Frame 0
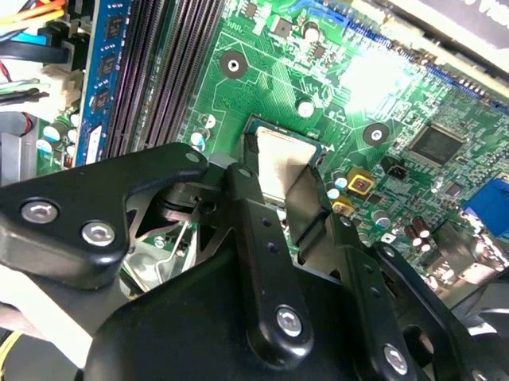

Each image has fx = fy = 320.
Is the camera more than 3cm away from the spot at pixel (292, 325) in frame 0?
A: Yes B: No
A
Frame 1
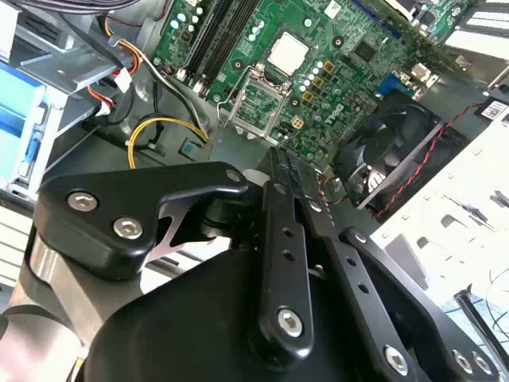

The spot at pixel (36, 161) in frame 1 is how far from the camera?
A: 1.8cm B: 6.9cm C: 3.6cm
B
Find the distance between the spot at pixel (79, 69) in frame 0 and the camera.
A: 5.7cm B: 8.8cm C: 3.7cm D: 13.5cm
D
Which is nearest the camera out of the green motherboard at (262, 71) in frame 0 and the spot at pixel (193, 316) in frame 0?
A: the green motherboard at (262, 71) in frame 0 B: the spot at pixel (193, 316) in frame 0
B
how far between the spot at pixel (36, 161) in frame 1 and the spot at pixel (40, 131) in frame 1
0.7cm
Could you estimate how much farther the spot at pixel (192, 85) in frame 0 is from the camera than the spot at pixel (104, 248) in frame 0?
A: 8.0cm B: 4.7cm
A
